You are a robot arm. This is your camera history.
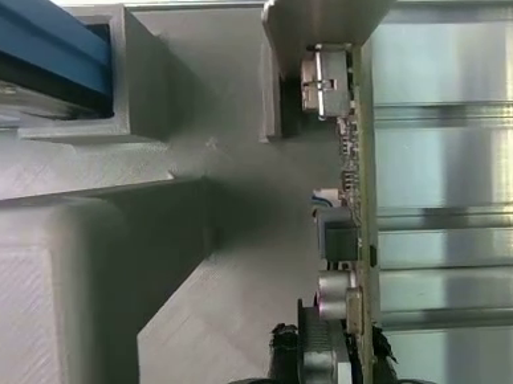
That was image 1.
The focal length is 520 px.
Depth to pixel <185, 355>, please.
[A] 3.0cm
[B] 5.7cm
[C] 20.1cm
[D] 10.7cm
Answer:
C
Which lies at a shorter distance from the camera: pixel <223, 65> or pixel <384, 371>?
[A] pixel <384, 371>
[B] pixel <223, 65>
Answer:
A
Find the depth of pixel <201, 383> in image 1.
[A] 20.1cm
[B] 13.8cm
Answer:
A
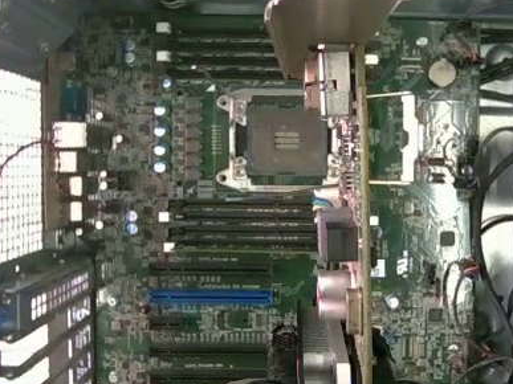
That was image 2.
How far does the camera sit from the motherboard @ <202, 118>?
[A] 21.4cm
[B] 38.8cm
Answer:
B
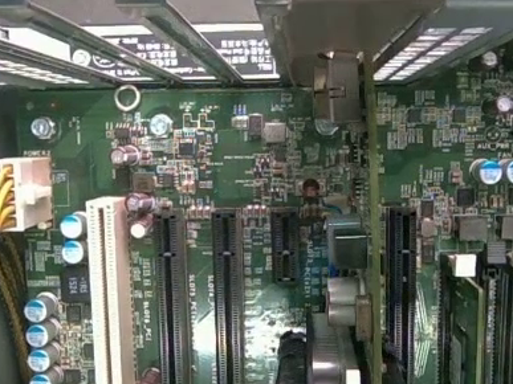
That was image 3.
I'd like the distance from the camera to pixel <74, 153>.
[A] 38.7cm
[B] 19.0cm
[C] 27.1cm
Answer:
B
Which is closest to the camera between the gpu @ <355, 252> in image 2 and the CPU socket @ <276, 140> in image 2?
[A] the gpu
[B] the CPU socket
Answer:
A
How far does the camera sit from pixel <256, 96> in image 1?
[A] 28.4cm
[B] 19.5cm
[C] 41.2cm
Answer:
B
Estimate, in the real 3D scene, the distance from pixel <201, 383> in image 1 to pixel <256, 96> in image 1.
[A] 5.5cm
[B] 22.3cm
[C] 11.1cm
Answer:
C
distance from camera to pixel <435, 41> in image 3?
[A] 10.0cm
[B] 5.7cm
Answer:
A
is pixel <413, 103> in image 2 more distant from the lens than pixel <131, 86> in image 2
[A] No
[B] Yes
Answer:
A
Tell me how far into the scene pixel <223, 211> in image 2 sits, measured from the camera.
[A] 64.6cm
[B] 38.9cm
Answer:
B
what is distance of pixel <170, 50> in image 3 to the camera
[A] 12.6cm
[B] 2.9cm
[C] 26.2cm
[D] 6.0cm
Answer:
A
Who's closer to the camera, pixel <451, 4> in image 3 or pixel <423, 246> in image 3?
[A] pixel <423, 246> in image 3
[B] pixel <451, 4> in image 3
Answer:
B
